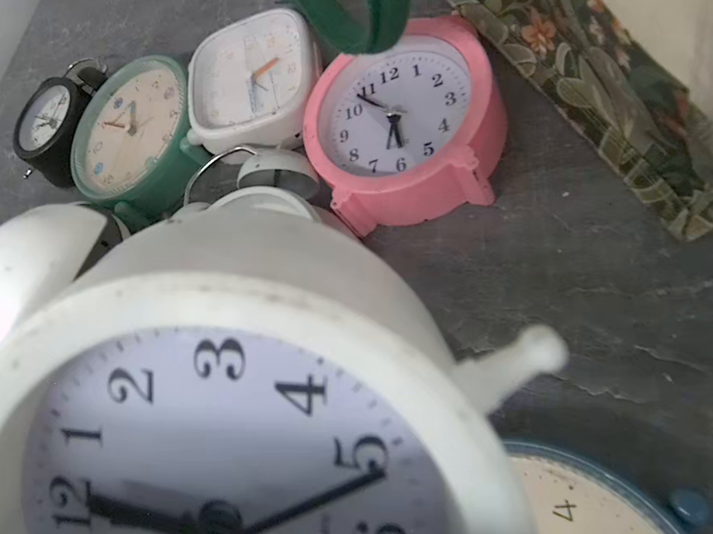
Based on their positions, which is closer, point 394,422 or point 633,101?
point 394,422

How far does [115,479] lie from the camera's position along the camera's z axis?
0.228 ft

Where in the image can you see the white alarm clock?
(213,479)

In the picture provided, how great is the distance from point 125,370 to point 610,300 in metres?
0.259

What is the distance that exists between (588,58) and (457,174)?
0.252ft

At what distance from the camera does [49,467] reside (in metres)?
0.069

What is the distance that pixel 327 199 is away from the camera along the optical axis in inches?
13.06

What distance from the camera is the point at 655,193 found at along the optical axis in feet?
0.957

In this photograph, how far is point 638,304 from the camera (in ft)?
0.928

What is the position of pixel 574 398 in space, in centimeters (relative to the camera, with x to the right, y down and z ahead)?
(9.0, 5.3, 27.8)

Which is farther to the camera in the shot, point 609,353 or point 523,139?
point 523,139

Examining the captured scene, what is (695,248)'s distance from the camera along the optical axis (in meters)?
0.283

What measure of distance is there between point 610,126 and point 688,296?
0.083 m

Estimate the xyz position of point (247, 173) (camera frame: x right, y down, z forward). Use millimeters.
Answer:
(-66, -51, 320)

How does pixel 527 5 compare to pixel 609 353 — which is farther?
pixel 527 5

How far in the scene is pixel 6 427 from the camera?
2.62 inches

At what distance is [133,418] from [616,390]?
0.812ft

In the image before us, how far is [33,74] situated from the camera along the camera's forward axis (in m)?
0.560
